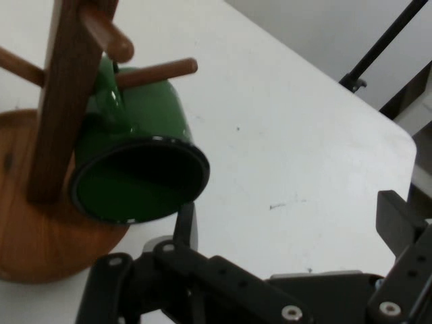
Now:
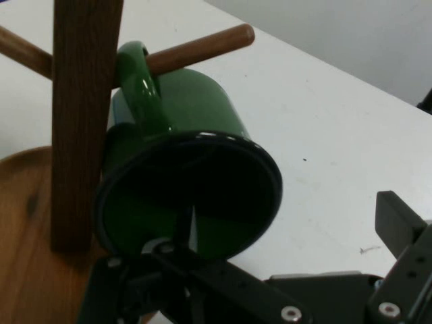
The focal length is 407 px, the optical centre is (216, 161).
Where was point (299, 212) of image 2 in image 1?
[226, 175]
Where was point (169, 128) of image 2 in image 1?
[131, 129]
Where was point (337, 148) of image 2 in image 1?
[265, 120]
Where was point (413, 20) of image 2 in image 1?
out of view
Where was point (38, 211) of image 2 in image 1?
[14, 168]
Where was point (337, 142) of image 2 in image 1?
[266, 114]
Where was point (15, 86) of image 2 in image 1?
out of view
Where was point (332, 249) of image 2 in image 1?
[247, 206]
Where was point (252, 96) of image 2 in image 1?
[199, 64]
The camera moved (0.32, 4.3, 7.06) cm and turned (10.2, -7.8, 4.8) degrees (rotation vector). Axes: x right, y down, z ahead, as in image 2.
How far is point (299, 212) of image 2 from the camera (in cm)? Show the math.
Match in image 1: (226, 175)
Lens distortion: small
Corrected for the turn = (226, 175) rotated by (-10.2, 7.8, -4.8) degrees = (287, 246)
Shift in y = 246 − 212 = 34 px
Pixels from centre = 246 − 161 = 85 px
Depth = (focal length × move down − pixels from centre × move ahead) ÷ shift = (407 × 4.3 − 85 × 7.06) ÷ 34 = (1750.1 − 600.1) ÷ 34 = 1150 ÷ 34 = 33.8 cm
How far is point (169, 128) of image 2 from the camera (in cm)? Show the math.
Match in image 1: (131, 129)
Lens distortion: small
Corrected for the turn = (131, 129) rotated by (-10.2, 7.8, -4.8) degrees = (188, 206)
Shift in y = 206 − 128 = 78 px
Pixels from centre = 206 − 161 = 45 px
Depth = (focal length × move down − pixels from centre × move ahead) ÷ shift = (407 × 4.3 − 45 × 7.06) ÷ 78 = (1750.1 − 317.7) ÷ 78 = 1432.4 ÷ 78 = 18.4 cm
